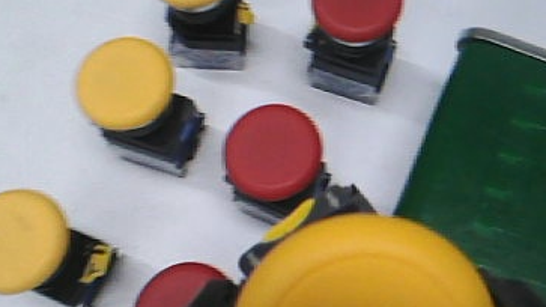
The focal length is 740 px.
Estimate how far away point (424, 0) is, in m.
0.383
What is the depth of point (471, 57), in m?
0.299
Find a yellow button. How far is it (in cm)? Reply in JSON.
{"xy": [17, 234], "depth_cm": 26.8}
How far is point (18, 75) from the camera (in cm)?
36.6
